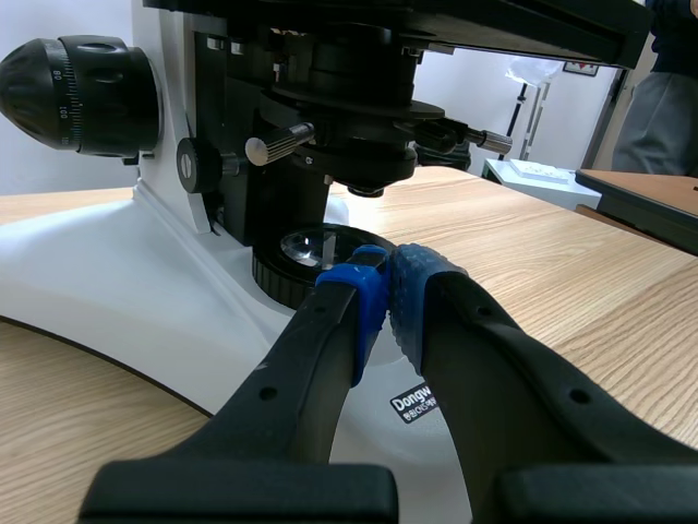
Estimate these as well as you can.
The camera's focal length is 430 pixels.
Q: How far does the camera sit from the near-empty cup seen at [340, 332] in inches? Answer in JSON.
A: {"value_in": null}
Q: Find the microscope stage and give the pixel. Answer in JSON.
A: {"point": [490, 24]}
